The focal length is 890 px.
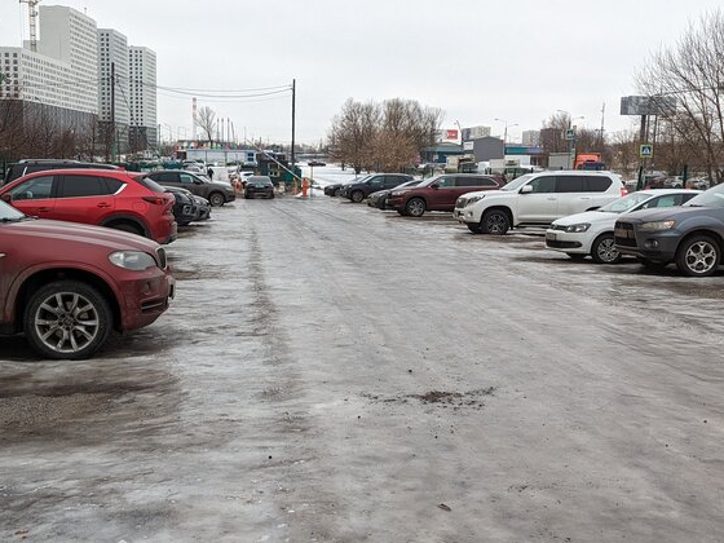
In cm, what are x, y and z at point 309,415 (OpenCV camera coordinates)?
(-36, 98, 600)

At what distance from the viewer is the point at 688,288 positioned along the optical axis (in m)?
14.0

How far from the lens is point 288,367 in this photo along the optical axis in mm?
7557

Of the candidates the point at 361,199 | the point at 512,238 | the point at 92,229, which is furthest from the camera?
the point at 361,199

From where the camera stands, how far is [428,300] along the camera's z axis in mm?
11872

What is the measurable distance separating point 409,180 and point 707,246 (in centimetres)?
3165

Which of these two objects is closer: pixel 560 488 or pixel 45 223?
pixel 560 488

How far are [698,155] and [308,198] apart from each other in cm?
2418

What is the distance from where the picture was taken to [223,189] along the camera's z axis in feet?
139

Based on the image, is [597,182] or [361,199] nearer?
[597,182]

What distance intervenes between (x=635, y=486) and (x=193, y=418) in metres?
2.85

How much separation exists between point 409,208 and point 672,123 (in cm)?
1240

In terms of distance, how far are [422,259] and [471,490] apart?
13.7m

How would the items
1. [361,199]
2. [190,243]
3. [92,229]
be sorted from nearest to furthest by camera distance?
[92,229]
[190,243]
[361,199]

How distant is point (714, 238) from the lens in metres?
15.3

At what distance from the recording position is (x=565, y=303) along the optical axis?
39.4ft

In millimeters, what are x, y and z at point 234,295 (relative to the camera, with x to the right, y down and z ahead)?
(-1767, 333, 12282)

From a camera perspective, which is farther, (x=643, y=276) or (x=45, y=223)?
(x=643, y=276)

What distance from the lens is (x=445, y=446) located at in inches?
211

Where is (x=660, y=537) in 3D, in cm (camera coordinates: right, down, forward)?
(135, 120, 405)

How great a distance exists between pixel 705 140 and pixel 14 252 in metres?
35.3

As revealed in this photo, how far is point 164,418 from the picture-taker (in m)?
5.94

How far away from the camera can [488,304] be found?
1162 cm
